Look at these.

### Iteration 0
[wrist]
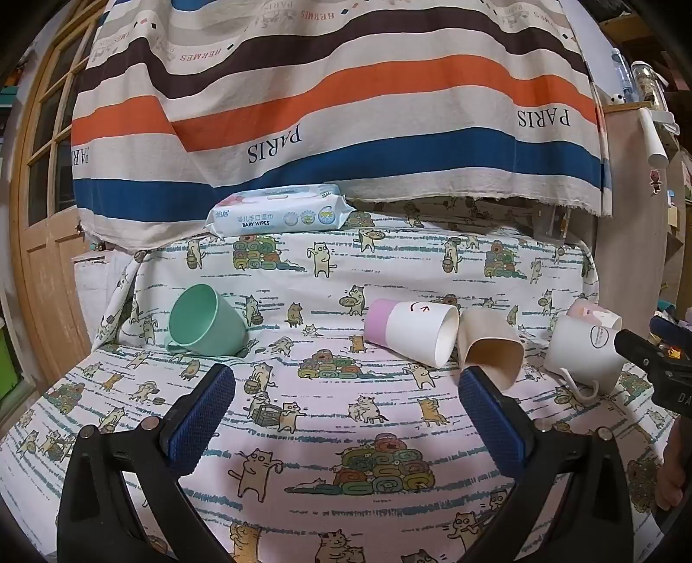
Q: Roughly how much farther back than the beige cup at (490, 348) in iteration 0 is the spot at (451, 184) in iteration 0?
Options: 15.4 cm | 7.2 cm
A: 7.2 cm
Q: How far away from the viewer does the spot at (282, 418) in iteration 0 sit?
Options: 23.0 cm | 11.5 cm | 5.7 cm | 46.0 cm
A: 23.0 cm

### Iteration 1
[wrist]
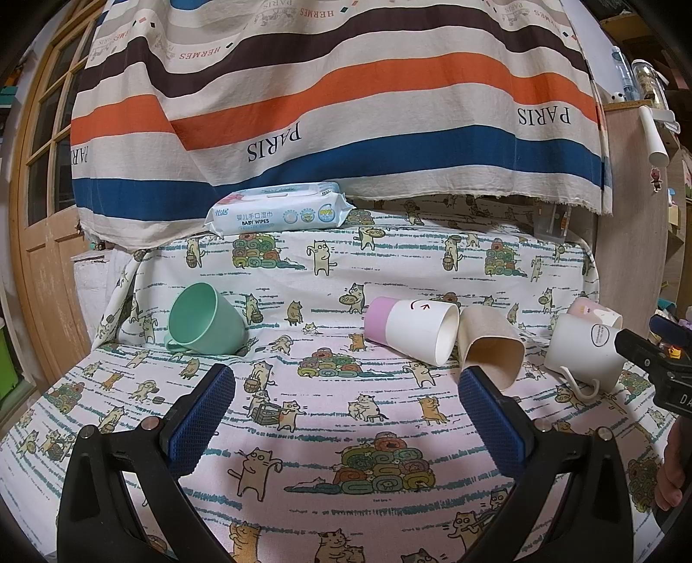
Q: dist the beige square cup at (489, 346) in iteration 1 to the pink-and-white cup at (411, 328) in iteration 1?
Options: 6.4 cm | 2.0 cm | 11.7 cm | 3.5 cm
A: 11.7 cm

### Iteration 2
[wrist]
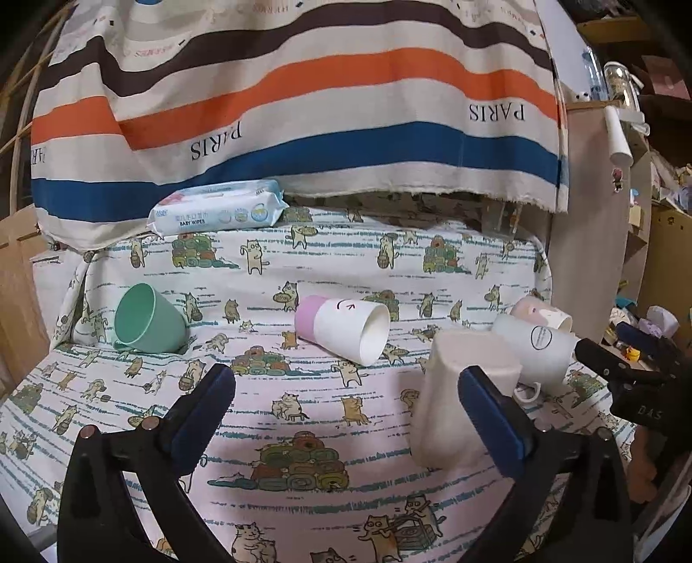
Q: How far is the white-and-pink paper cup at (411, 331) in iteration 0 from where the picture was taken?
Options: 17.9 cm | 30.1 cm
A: 30.1 cm

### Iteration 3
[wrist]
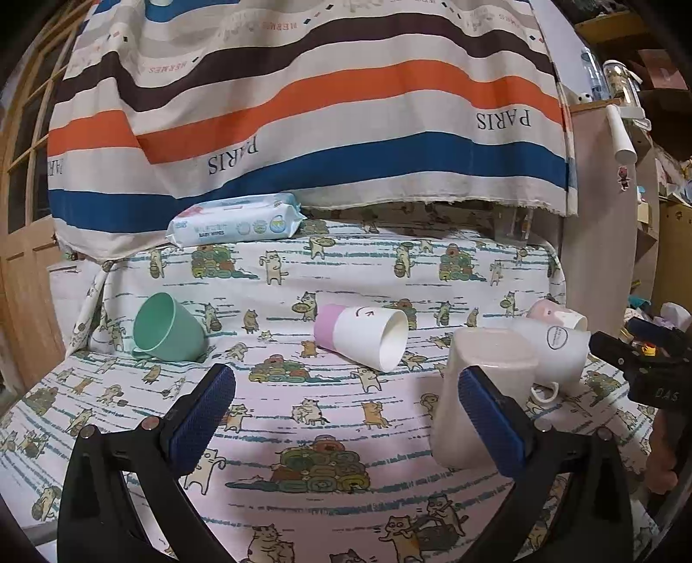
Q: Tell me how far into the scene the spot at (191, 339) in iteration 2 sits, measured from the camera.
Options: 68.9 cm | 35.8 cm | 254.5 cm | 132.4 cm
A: 35.8 cm
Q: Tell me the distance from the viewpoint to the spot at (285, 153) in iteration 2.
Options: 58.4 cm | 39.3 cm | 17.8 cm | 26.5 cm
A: 39.3 cm
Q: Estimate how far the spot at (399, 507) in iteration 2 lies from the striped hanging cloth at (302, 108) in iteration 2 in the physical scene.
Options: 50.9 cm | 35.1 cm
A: 50.9 cm
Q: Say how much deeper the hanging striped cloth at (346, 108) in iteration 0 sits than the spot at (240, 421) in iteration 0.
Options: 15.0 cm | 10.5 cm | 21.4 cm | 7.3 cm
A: 15.0 cm
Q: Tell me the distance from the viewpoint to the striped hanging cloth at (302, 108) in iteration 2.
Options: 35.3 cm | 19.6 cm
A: 35.3 cm
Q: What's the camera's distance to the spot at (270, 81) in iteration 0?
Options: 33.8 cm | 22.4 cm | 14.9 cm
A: 33.8 cm
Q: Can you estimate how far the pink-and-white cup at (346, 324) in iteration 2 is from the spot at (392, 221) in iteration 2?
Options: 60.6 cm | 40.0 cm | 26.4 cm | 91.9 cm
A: 26.4 cm
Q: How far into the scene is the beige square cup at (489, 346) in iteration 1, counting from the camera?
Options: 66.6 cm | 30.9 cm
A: 30.9 cm
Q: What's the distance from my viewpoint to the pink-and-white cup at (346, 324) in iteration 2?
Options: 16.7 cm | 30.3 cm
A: 30.3 cm
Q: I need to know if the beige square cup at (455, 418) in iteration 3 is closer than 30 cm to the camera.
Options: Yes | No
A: Yes
